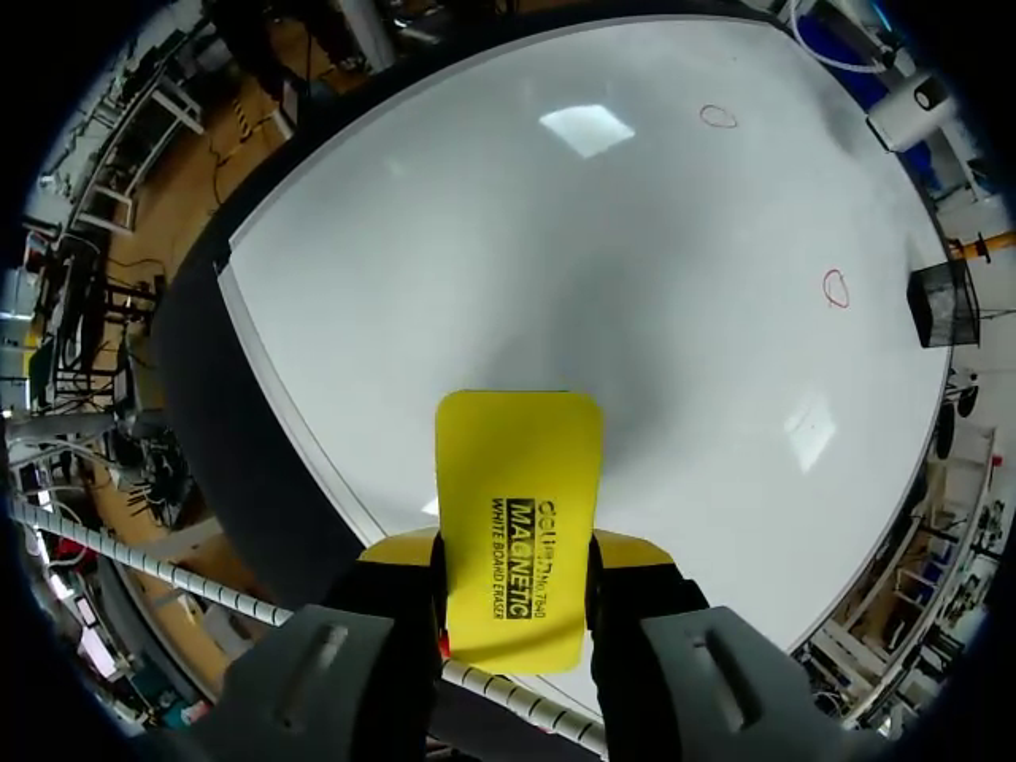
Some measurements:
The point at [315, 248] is 0.0 centimeters above the table.
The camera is 16.3 centimeters above the table.
